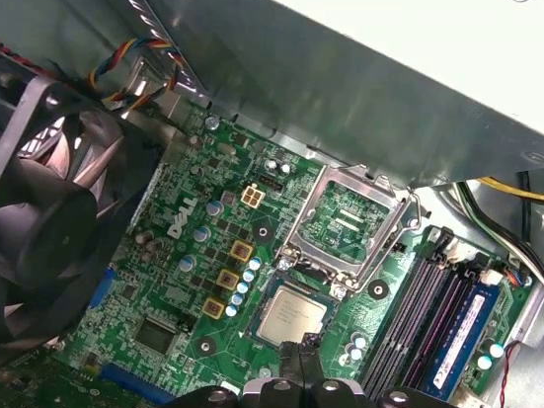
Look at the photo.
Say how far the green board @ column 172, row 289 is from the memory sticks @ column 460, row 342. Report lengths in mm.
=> 161 millimetres.
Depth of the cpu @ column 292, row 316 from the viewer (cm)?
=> 22.2 centimetres.
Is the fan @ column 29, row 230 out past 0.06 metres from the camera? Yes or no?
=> Yes.
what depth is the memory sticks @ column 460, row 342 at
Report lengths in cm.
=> 20.2 centimetres.
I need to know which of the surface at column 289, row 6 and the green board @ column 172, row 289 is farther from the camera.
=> The green board @ column 172, row 289.
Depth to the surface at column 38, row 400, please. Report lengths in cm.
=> 17.8 centimetres.
